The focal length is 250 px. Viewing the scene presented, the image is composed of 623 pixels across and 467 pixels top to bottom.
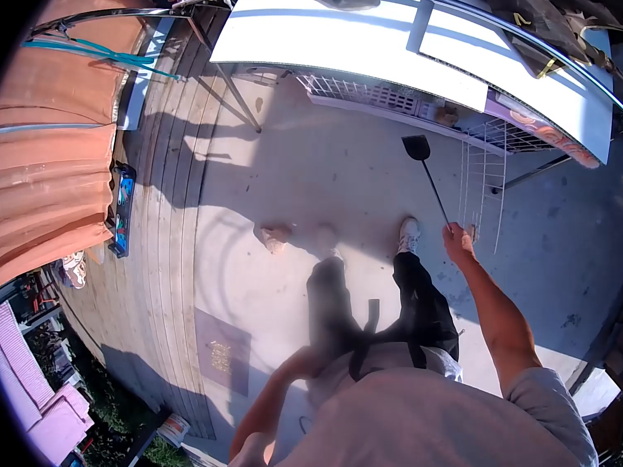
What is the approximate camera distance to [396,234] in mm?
1240

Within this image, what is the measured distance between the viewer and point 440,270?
1.205m

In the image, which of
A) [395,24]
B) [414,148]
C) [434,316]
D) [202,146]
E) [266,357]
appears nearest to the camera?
[395,24]

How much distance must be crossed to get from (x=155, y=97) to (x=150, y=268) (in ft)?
3.679

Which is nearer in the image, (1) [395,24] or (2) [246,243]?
(1) [395,24]

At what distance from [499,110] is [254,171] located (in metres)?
1.190

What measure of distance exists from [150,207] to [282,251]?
927 millimetres

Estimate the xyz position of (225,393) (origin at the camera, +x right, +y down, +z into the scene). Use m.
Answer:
(-0.889, 1.473, 1.945)

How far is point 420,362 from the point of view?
41.5 cm

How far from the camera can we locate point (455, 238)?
0.532 metres

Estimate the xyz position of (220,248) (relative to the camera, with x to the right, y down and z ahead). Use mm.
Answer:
(-569, 94, 1510)

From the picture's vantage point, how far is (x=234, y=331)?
170.8cm

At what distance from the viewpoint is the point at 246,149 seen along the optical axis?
4.343 feet

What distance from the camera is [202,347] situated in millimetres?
1842

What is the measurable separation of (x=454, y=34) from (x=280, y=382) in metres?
0.836

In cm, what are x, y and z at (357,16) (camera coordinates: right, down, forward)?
(7.1, -48.4, 40.6)

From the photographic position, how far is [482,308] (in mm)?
392

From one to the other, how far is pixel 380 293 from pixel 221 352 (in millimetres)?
1369

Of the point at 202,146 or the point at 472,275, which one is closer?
the point at 472,275

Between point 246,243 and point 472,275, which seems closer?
point 472,275

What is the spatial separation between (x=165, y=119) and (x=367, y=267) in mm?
1491

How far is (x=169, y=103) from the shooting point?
4.026 ft

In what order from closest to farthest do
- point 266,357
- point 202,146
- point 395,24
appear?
point 395,24, point 202,146, point 266,357
